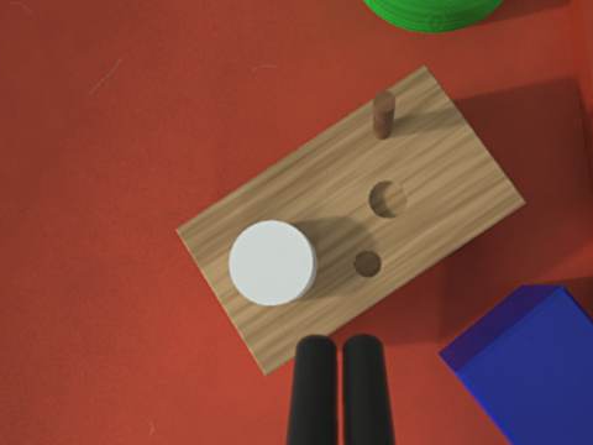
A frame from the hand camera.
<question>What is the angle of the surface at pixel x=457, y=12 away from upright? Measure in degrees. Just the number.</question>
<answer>2</answer>
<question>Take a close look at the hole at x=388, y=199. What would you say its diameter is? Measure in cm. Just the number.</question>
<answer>1</answer>
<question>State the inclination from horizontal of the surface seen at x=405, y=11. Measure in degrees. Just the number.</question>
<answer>88</answer>
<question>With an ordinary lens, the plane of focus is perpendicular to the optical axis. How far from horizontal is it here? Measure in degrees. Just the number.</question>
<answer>11</answer>
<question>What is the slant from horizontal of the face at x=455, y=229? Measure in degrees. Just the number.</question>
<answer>0</answer>
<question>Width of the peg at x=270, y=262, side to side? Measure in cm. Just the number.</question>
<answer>2</answer>
